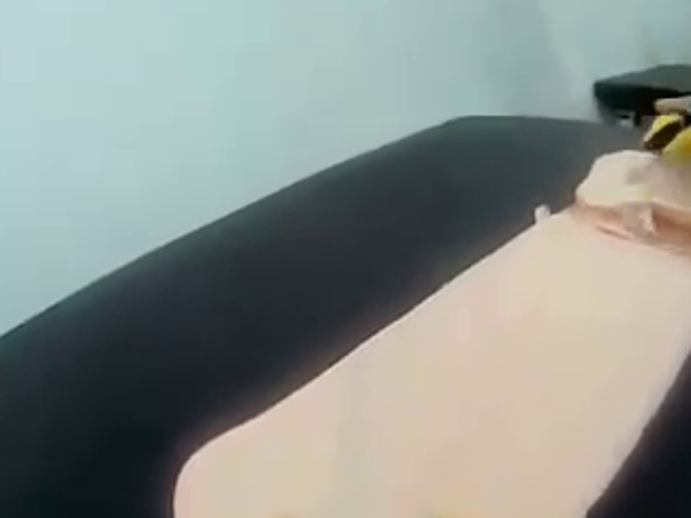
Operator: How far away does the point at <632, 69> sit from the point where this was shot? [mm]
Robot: 1408 mm
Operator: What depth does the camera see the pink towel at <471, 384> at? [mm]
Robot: 220 mm
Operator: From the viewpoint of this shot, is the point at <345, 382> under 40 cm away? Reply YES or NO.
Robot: YES
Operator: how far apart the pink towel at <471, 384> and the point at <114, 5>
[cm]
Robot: 64.2 cm
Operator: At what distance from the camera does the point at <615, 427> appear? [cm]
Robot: 16.9 cm
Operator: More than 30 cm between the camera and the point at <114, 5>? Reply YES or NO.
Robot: YES
